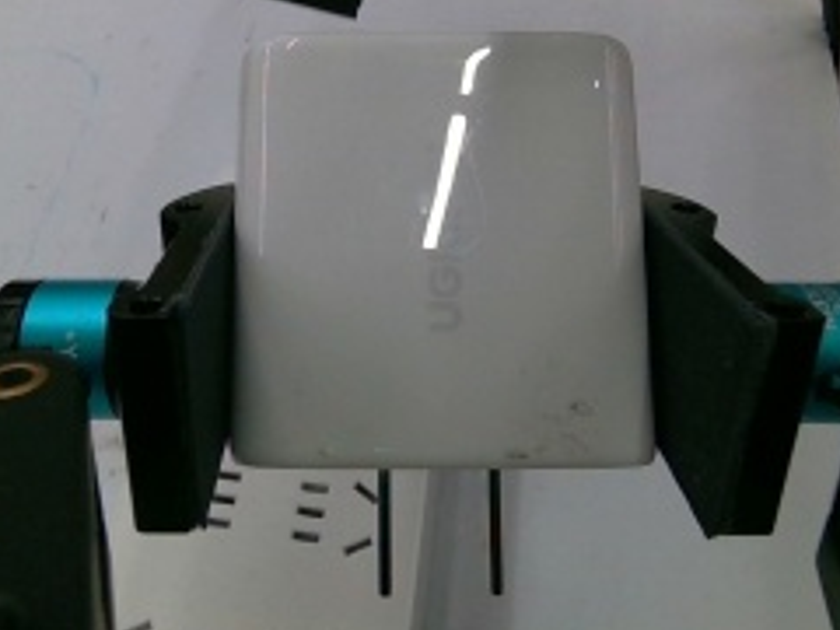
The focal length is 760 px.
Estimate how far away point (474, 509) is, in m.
0.226
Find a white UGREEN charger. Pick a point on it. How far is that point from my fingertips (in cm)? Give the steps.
Where the fingertips would meet: at (425, 285), depth ≈ 11.4 cm
White UGREEN charger: at (446, 330), depth ≈ 7.5 cm
Ahead = object depth − fingertip depth = 7.5 − 11.4 = -3.9 cm
Right of the fingertips ≈ -0.1 cm
Down from the fingertips ≈ 0.2 cm
Total distance = √(ahead² + right² + down²) = √((-3.9)² + (-0.1)² + 0.2²) = 3.9 cm
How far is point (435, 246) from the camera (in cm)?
7.6
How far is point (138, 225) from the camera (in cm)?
29.8
